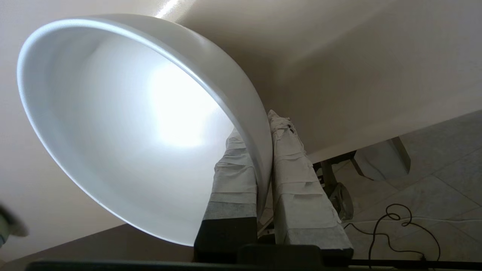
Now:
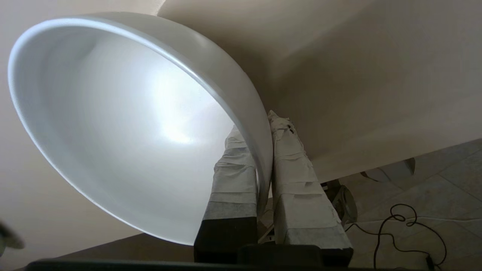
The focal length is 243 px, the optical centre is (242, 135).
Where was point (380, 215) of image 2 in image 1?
[375, 214]
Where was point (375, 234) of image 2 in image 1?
[371, 234]
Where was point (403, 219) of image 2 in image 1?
[399, 218]
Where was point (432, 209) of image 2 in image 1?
[427, 209]
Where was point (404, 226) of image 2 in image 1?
[399, 226]
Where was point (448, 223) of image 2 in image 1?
[442, 223]
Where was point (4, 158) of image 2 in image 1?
[15, 142]
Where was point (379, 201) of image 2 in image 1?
[375, 201]
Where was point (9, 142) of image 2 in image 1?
[21, 126]
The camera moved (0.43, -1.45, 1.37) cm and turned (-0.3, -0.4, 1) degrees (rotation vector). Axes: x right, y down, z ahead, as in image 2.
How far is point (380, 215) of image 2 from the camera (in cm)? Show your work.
Match in image 1: (375, 214)
Lens distortion: small
Without the rotation = (375, 214) rotated by (0.3, 0.4, -1) degrees = (378, 211)
Parallax in y = 211 − 215 = -4 px, too small to triangulate
Depth by eye ≈ 129.5 cm
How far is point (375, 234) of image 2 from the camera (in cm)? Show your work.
Match in image 1: (371, 234)
Lens distortion: small
Without the rotation = (371, 234) rotated by (0.3, 0.4, -1) degrees = (375, 231)
Parallax in y = 231 − 234 = -3 px, too small to triangulate
Depth by eye ≈ 137.9 cm
